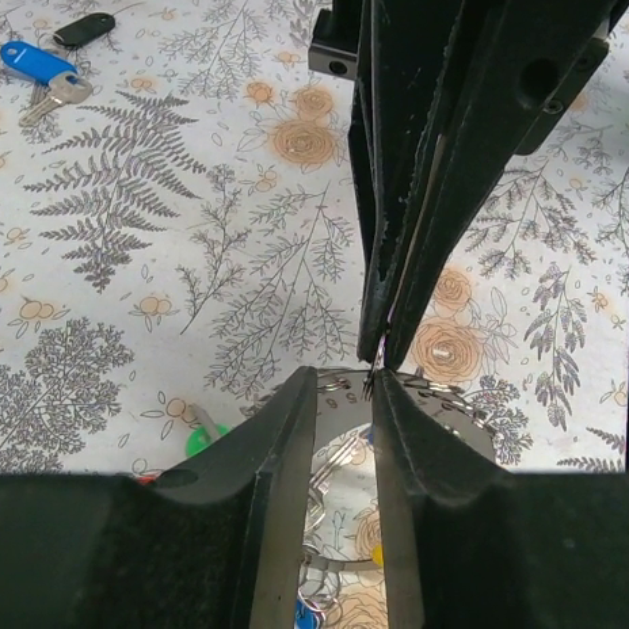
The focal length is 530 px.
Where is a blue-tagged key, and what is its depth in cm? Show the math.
Pixel: (21, 56)
Opposite edges: (2, 46), (57, 74)
Span in the image = sqrt((57 - 2)^2 + (74 - 46)^2) = 62 px
Real span ≈ 3.9 cm
Distance = focal length * real span / span in the image = 530 * 3.9 / 62 = 33.3 cm
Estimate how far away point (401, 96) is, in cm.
11.2
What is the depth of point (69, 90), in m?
0.346
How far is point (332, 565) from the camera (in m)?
0.235
